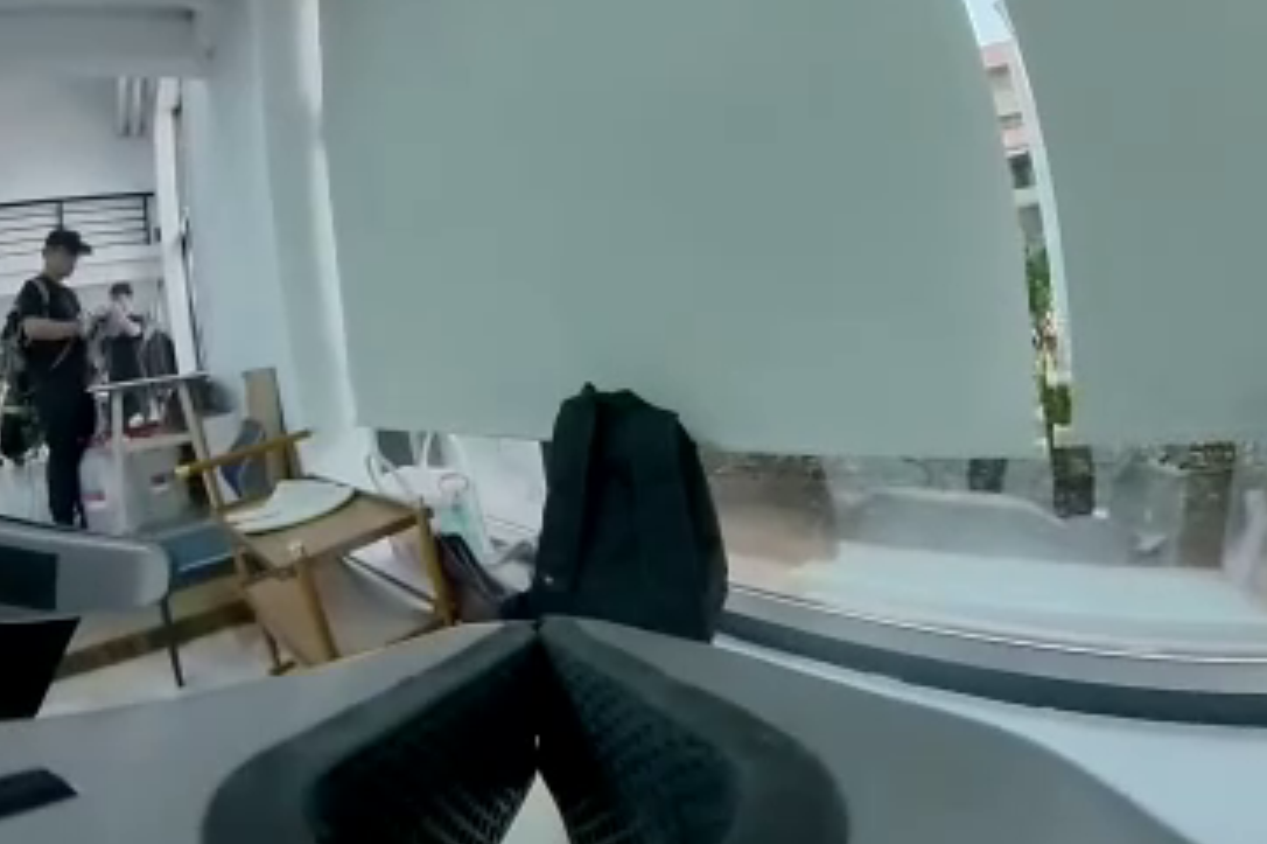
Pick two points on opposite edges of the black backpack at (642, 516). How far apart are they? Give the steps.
True span ≈ 27.6 cm
Edge pixels: (547, 500), (720, 529)
Apparent span = √((720 - 547)² + (529 - 500)²) = 175 px
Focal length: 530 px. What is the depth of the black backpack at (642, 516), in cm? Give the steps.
Distance from the camera = focal length × true span / apparent span = 530 × 27.6 / 175 = 83.6 cm
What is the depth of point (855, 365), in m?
0.610
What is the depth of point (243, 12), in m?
1.673
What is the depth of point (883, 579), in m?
0.857
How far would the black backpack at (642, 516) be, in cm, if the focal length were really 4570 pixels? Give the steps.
Distance from the camera = focal length × true span / apparent span = 4570 × 27.6 / 175 = 720.8 cm
